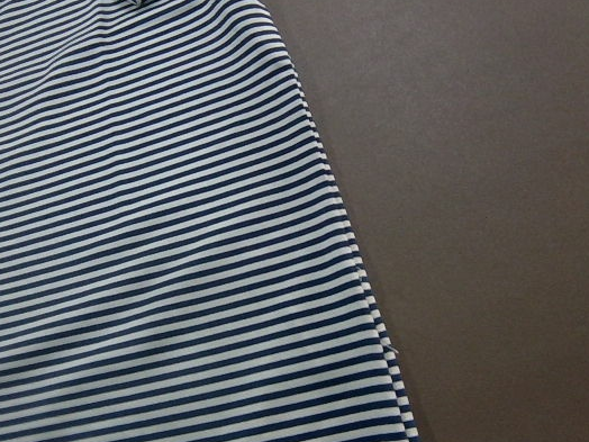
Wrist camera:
**Question:** I want to know how far point x=351, y=223 is from the camera. Answer in inches. No need to be exact.
**Answer:** That's 10 inches.

**Question:** Please determine how far apart point x=351, y=223 and point x=556, y=222 are. Answer in inches. No need to be exact.
**Answer:** Close to 3 inches.

**Question:** I need the actual distance from point x=347, y=215 to point x=319, y=379, not the on-screen one. Answer in inches. No need to be exact.
**Answer:** About 3 inches apart.

**Question:** Give the depth of point x=556, y=222 relative to the camera. Answer in inches. No need to be exact.
**Answer:** The depth is 9 inches.

